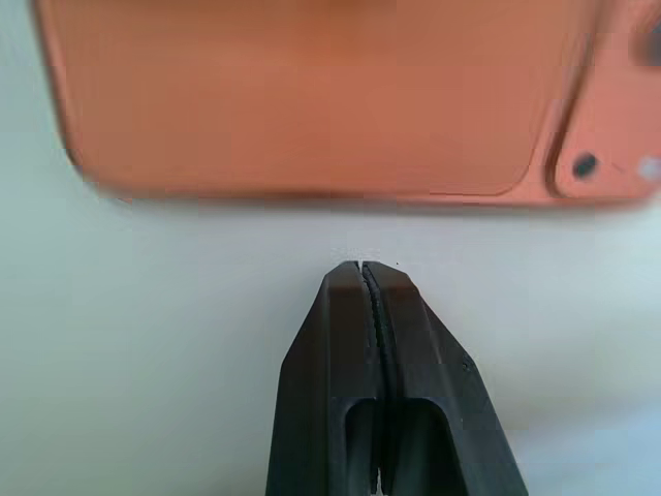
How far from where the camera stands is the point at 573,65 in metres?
0.10

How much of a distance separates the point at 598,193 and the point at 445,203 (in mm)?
48

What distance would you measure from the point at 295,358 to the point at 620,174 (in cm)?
10.9

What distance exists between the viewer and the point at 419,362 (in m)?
0.06

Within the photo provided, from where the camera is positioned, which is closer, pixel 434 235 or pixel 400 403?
pixel 400 403

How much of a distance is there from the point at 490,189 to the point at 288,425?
82 mm

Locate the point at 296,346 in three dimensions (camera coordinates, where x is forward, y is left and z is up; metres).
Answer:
(0.070, 0.005, -0.017)

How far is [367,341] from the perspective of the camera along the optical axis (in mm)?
66

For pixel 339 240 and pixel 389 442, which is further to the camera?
pixel 339 240

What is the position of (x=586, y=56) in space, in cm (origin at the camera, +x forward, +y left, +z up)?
(10.4, -6.8, 5.0)

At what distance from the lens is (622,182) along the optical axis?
117 mm

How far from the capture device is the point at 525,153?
0.11m

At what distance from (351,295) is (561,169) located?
0.251 ft

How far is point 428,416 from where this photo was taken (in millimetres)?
58

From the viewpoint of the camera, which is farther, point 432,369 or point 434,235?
point 434,235

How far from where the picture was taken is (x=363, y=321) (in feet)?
0.23

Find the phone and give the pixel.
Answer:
(309,93)

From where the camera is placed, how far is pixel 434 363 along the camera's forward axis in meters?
0.06
